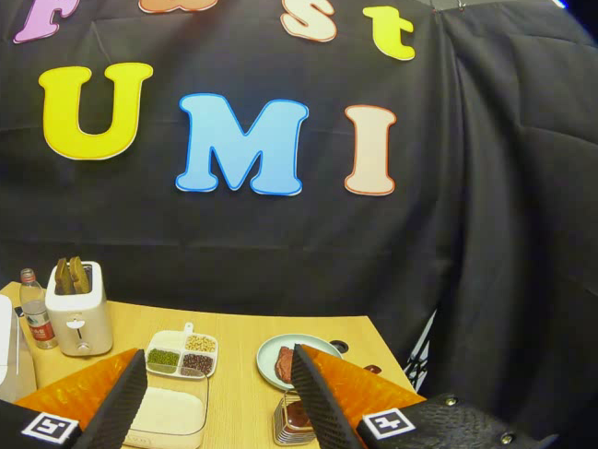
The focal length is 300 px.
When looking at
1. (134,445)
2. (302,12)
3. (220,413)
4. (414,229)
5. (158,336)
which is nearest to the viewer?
(134,445)

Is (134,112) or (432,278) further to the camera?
(432,278)

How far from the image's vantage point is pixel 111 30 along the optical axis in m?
0.54

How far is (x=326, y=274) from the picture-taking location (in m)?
0.91

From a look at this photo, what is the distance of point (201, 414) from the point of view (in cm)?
39.5

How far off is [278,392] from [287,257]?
1.467 ft

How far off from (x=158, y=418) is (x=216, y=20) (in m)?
1.07

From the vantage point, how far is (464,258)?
0.86 metres

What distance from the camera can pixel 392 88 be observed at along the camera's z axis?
850 mm

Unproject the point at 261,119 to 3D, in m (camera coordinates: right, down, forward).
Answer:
(-0.088, -0.320, 0.752)

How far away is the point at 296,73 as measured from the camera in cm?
74.9

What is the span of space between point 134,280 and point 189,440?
1.905 ft

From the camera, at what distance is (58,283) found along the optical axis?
439mm

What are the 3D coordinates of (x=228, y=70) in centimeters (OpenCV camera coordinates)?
(-16.2, -47.3, 68.9)

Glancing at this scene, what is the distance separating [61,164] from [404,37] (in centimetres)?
123.6

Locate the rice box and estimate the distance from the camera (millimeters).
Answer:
(170,412), 377 millimeters

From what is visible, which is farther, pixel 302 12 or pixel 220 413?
pixel 302 12

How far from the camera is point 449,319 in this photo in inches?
34.60
